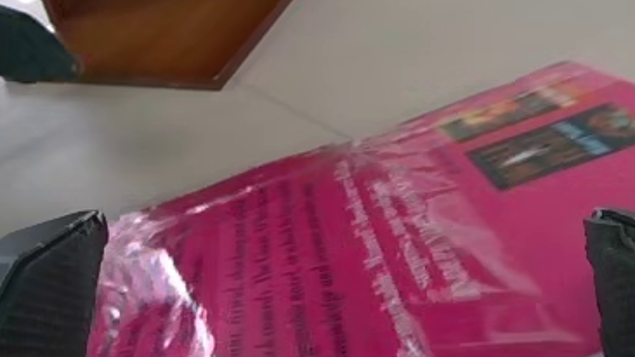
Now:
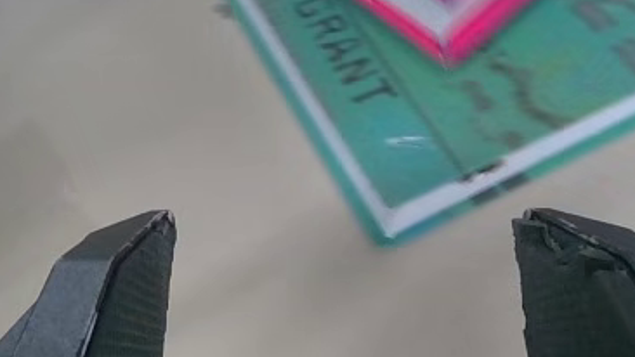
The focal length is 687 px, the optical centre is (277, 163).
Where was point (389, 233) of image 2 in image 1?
out of view
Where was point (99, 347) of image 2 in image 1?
on the gripper
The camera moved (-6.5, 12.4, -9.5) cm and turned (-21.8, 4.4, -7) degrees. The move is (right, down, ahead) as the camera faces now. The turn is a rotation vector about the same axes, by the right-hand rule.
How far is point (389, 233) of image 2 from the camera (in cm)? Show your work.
In image 1: out of view, so can't triangulate
Estimated depth ≈ 21.9 cm
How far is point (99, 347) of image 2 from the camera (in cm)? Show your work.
In image 1: it moves with the camera, so can't triangulate
Estimated depth ≈ 6.9 cm
